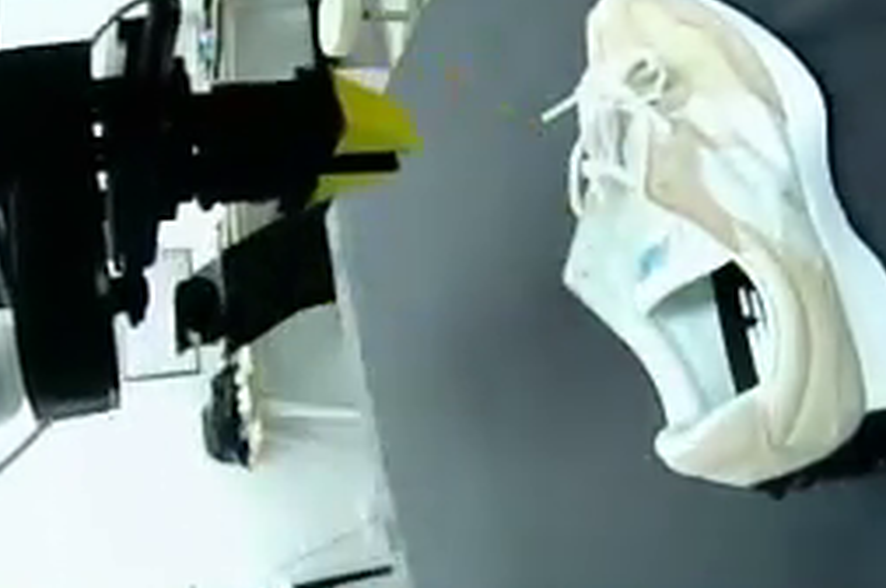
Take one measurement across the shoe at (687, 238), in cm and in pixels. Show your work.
Actual size ≈ 13.2 cm
Opposite edges: (570, 284), (831, 183)
Size in the image = √((831 − 570)² + (284 − 183)²) = 280 px
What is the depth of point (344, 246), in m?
1.112
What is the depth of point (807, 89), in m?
0.322
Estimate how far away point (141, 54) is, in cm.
17.0
